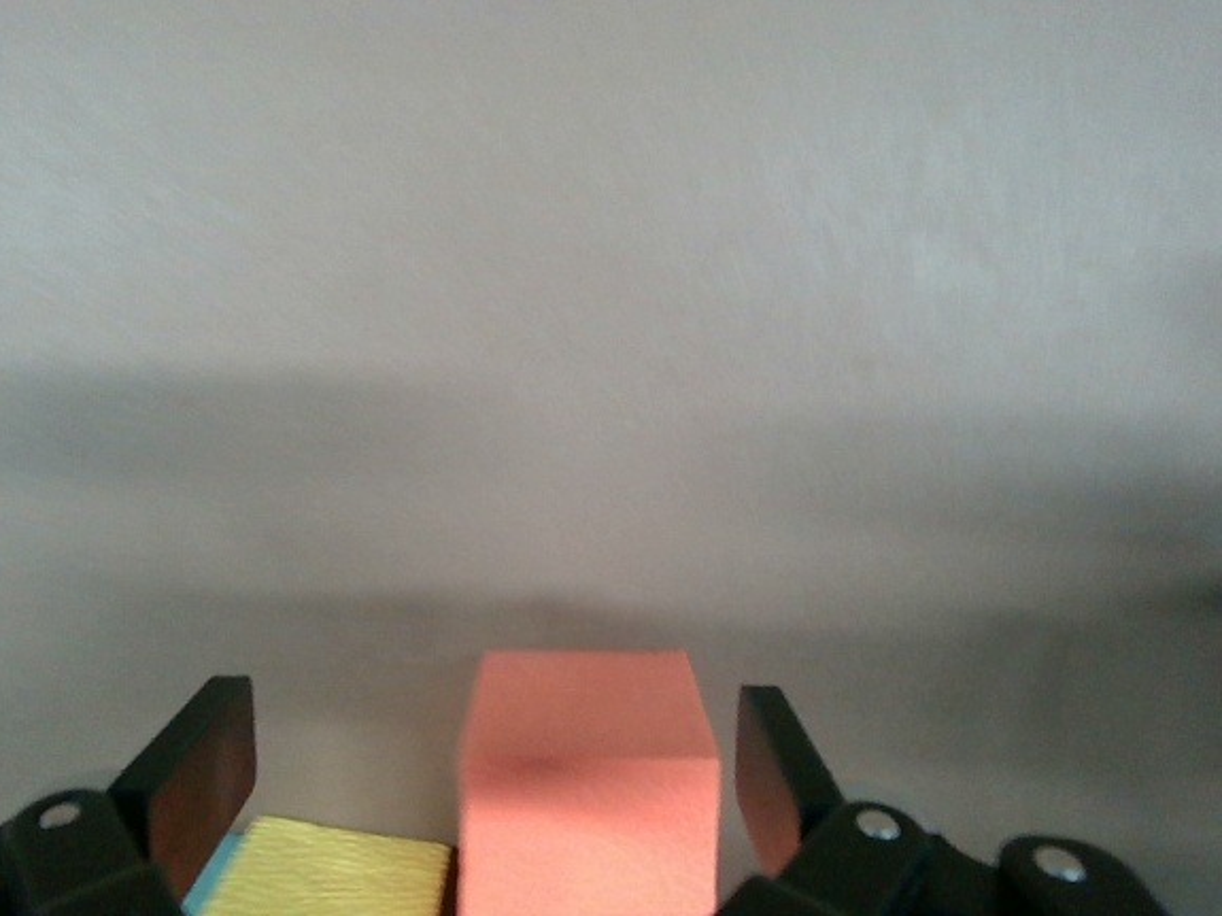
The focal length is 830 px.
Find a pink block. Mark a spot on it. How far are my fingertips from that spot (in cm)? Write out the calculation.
Where the fingertips would meet: pixel (497, 726), depth ≈ 16.4 cm
Pink block: pixel (587, 766), depth ≈ 17.6 cm
Ahead = object depth − fingertip depth = 17.6 − 16.4 = 1.2 cm
Right of the fingertips ≈ 1.9 cm
Down from the fingertips ≈ 1.3 cm
Distance = √(ahead² + right² + down²) = √(1.2² + 1.9² + 1.3²) = 2.6 cm
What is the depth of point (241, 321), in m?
0.235
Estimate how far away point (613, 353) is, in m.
0.235
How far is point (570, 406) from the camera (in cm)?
23.7
